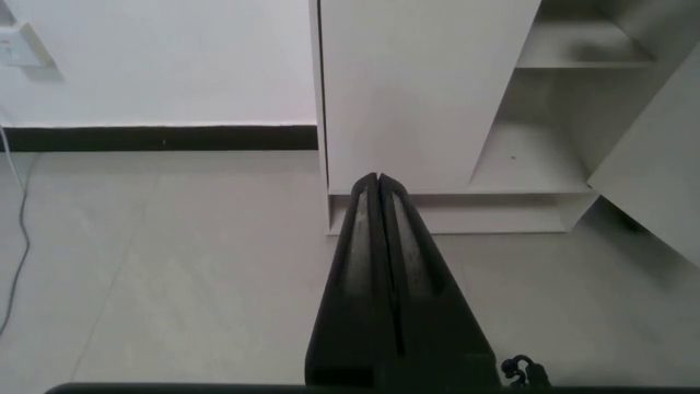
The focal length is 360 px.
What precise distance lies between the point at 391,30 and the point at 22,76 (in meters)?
0.693

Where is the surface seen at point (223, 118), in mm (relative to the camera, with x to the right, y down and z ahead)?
(-251, -166, 728)

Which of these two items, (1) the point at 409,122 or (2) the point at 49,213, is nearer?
(1) the point at 409,122

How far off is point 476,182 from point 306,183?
33.2 centimetres

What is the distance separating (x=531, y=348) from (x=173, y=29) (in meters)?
0.772

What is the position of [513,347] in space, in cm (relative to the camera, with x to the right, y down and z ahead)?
(25.5, 22.6, 54.7)

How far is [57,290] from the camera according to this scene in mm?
589

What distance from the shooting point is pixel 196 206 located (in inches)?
27.35

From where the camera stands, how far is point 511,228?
26.39 inches

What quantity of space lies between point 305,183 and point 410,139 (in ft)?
1.000

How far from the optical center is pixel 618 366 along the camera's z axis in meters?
0.532

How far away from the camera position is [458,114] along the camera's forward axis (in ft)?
1.500

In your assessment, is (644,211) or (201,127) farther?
(201,127)

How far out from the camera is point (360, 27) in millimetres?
368

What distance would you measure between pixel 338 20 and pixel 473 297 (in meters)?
0.467

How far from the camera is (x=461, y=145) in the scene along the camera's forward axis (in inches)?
19.55

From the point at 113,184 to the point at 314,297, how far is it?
18.80 inches

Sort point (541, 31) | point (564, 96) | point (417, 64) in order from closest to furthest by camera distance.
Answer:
1. point (417, 64)
2. point (541, 31)
3. point (564, 96)

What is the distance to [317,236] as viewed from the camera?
66.2cm

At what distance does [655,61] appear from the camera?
1.455ft

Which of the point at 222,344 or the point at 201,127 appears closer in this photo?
the point at 222,344

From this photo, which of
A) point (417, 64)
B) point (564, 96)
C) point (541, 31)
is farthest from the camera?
point (564, 96)

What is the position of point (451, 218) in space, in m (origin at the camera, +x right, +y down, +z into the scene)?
(0.194, 0.033, 0.672)
